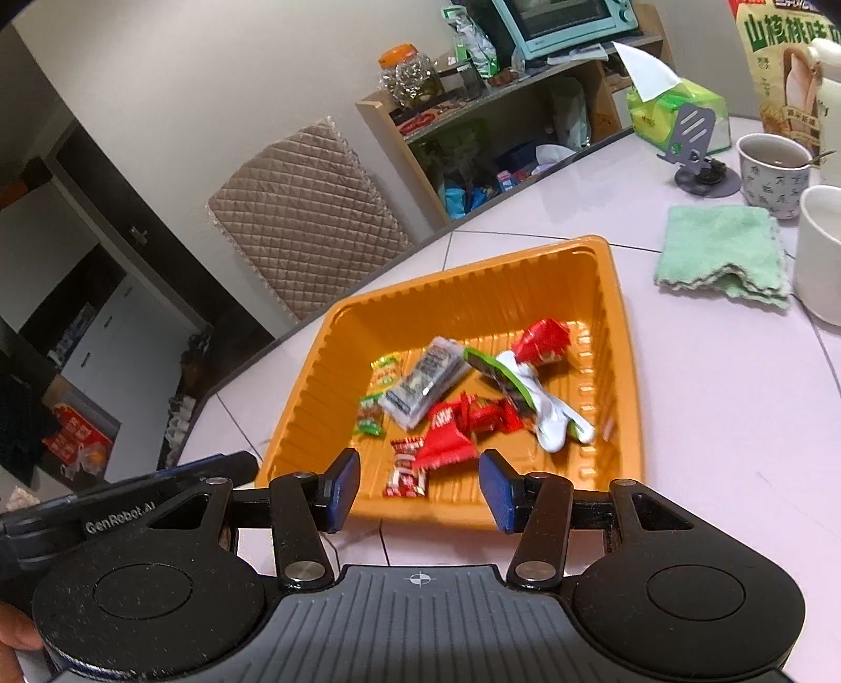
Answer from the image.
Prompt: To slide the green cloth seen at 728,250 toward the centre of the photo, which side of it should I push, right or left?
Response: Right.

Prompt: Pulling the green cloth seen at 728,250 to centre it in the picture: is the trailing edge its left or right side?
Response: Right.

